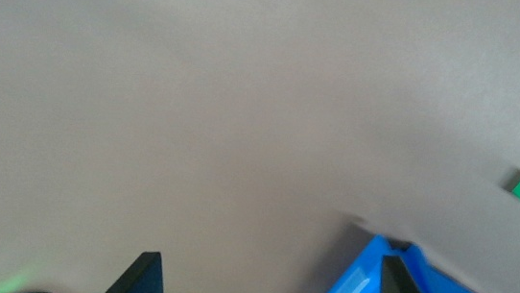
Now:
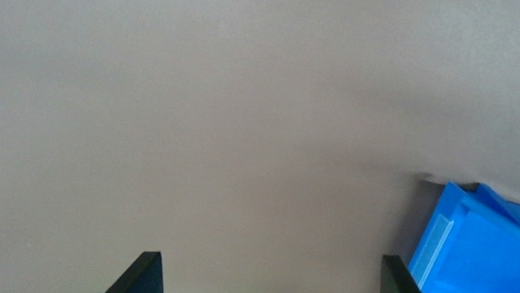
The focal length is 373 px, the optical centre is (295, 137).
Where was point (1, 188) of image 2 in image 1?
out of view
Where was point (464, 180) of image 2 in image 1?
[398, 235]
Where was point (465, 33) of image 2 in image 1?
[440, 79]
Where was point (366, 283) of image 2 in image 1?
out of view
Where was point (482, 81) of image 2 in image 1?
[443, 136]
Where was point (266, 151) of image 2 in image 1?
[189, 145]
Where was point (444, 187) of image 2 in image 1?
[372, 238]
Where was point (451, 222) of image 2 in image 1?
[367, 279]
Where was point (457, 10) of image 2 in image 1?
[438, 51]
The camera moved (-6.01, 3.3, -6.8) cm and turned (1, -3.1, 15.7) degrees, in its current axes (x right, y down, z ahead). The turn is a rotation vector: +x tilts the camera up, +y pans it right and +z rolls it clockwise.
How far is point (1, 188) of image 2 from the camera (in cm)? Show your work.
In image 1: out of view, so can't triangulate
Estimated depth ≈ 59.8 cm
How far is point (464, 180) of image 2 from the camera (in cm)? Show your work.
In image 1: (398, 235)
Lens distortion: small
With the camera's turn undone = (398, 235) rotated by (-1, 3.1, -15.7) degrees = (445, 209)
Shift in y = 209 - 180 = 29 px
Pixels from centre = 209 - 137 = 72 px
Depth = (focal length * move down - pixels from centre * move ahead) / shift = (373 * 3.3 - 72 * (-6.8)) / 29 = (1230.9 - (-489.6)) / 29 = 1720.5 / 29 = 59.3 cm
